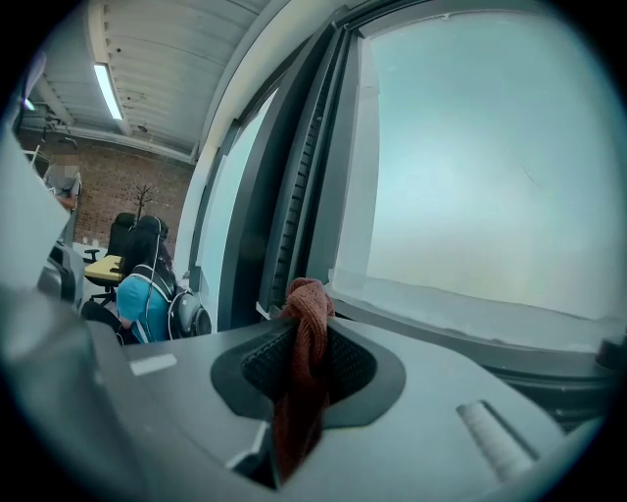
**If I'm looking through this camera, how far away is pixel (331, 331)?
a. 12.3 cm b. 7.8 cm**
b

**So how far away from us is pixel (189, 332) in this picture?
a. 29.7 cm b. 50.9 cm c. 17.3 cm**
b

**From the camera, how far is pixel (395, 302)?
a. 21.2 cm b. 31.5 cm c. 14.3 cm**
c

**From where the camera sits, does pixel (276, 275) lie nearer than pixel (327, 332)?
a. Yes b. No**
b

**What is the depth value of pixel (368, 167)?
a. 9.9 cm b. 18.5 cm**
b

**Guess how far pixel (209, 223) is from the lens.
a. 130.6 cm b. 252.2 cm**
a

